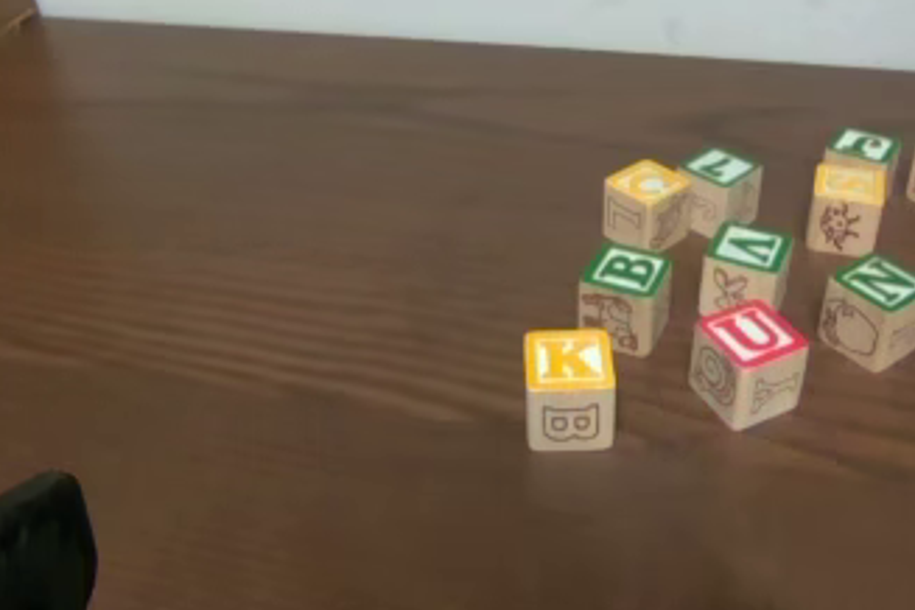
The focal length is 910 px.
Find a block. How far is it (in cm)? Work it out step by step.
Position in the image: (751, 348)
Endpoints: (691, 383), (808, 344)
Size in the image = √((808 − 691)² + (383 − 344)²) = 123 px
Physical size ≈ 4.5 cm
Depth = focal length × physical size ÷ size in the image = 910 × 4.5 ÷ 123 = 33.3 cm
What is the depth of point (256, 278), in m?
0.408
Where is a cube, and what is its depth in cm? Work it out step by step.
Position in the image: (569, 373)
Endpoints: (569, 331), (569, 449)
Size in the image = 449 − 331 = 118 px
Physical size ≈ 4.1 cm
Depth = focal length × physical size ÷ size in the image = 910 × 4.1 ÷ 118 = 31.6 cm
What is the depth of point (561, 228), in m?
0.440
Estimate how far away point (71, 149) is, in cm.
51.7
